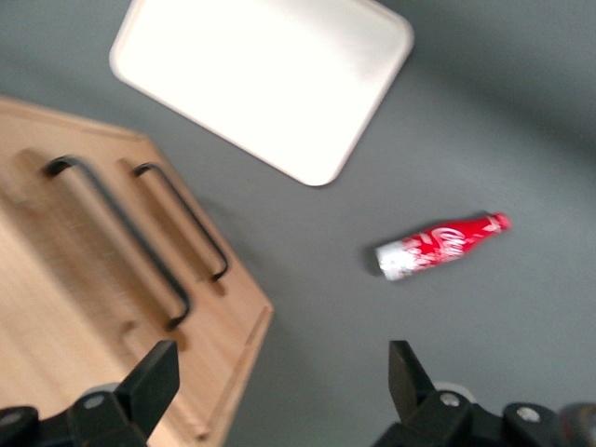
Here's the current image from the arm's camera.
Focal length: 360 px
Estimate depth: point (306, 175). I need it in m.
The camera is 0.554 m from point (306, 175).

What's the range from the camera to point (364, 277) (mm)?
Depth: 573 mm.

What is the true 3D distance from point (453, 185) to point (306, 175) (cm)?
The distance is about 22.3 cm.

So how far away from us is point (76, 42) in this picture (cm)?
Point (76, 42) sits about 54.5 cm away.

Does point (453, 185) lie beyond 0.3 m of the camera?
Yes.

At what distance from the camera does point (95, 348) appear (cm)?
It's 24.1 cm away.

